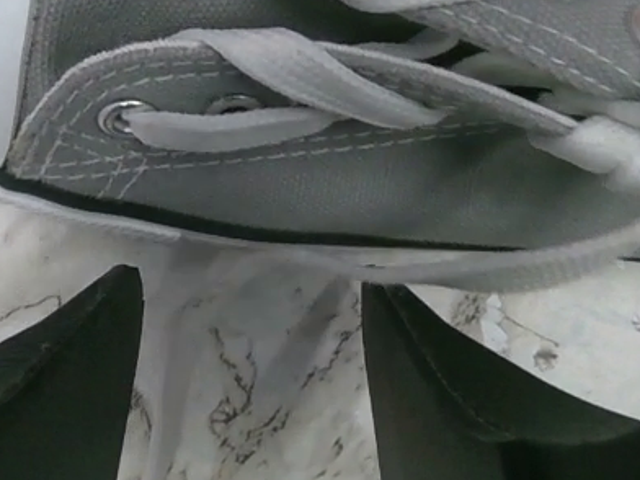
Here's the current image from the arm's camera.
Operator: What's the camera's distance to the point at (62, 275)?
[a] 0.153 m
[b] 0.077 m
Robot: a
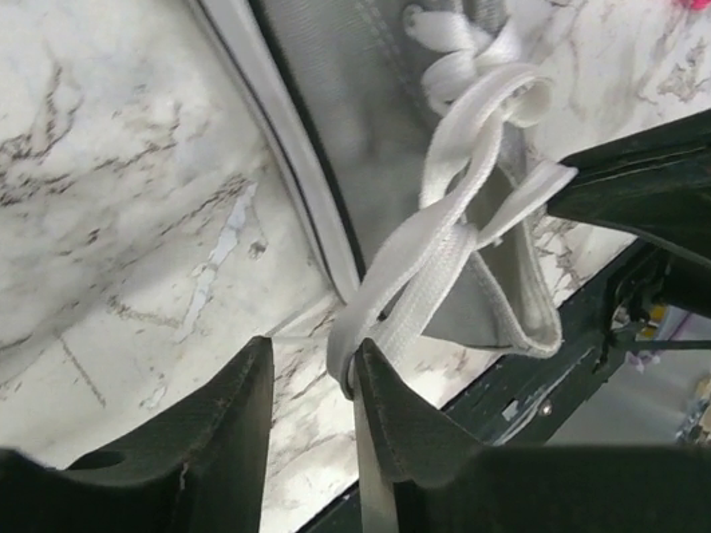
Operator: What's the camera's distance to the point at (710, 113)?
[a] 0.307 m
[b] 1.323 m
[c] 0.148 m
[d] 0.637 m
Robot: c
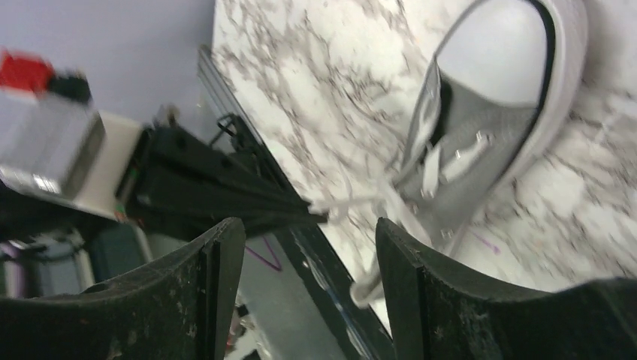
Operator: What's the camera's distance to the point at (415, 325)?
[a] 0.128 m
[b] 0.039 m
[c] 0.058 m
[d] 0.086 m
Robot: d
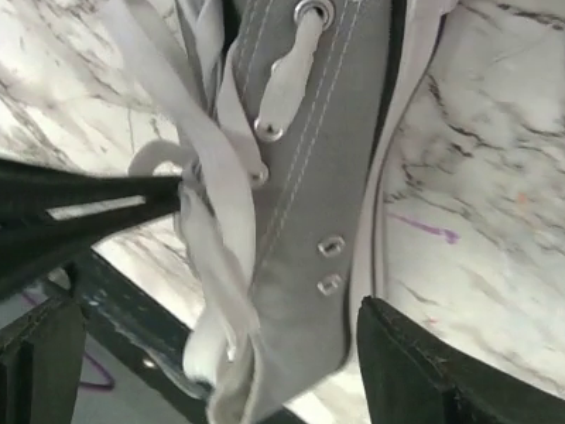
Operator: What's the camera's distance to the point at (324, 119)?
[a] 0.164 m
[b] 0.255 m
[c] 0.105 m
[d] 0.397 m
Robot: a
